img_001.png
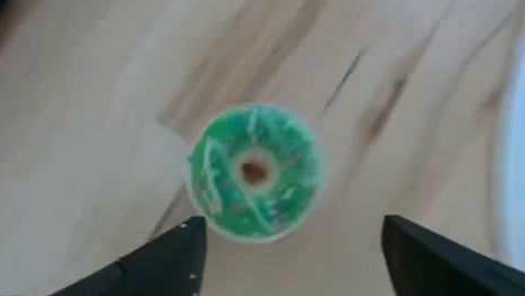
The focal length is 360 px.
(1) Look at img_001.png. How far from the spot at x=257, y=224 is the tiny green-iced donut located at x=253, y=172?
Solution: About 1.8 cm.
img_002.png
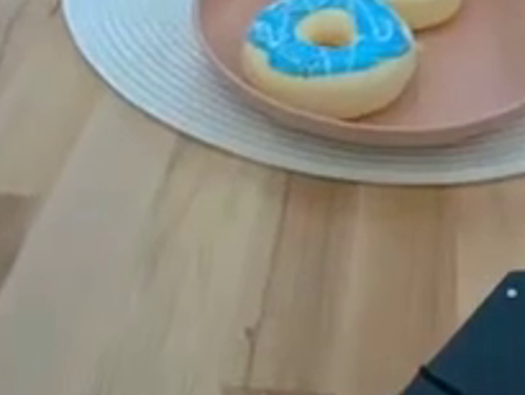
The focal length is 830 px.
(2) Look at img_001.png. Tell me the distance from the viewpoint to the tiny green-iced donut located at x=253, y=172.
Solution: Its depth is about 12.7 cm.
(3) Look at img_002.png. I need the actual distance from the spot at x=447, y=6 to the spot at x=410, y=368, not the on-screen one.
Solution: Around 21.9 cm, point to point.
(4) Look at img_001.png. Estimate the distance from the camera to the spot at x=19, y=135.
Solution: 14.1 cm, roughly.
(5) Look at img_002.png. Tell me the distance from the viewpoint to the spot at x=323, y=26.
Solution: The spot at x=323, y=26 sits about 41.0 cm away.
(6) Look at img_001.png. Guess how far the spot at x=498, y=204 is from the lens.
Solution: Close to 14.3 cm.
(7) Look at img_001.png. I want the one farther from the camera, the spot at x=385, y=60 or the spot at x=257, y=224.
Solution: Probably the spot at x=385, y=60.
